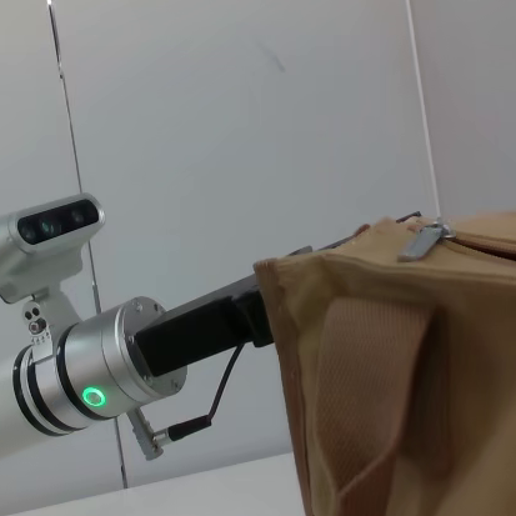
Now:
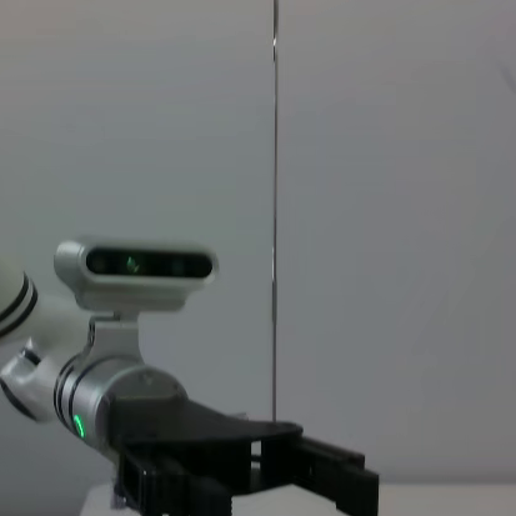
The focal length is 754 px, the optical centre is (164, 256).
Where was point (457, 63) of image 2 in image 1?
[231, 55]
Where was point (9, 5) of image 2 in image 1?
out of view
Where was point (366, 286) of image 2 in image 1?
[184, 276]
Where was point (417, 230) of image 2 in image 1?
[222, 216]
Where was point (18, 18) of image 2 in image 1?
out of view
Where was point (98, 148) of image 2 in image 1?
out of view
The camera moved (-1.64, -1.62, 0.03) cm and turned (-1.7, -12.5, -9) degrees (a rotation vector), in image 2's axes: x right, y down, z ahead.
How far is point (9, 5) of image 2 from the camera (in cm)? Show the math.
Match in image 1: out of view, so can't triangulate
Estimated depth ≈ 79.0 cm
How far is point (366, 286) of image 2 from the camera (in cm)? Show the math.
Match in image 1: (184, 276)
Lens distortion: small
Without the rotation = (184, 276) rotated by (1.7, 12.5, 9) degrees = (350, 270)
Shift in x = 350 - 366 = -16 px
Pixels from centre = 350 - 164 = 186 px
Depth = (focal length · move right - pixels from centre · move ahead) / shift = (754 · (-1.64) - 186 · 0.03) / (-16) = (-1236.56 - 5.58) / (-16) = -1242.14 / (-16) = 77.6 cm
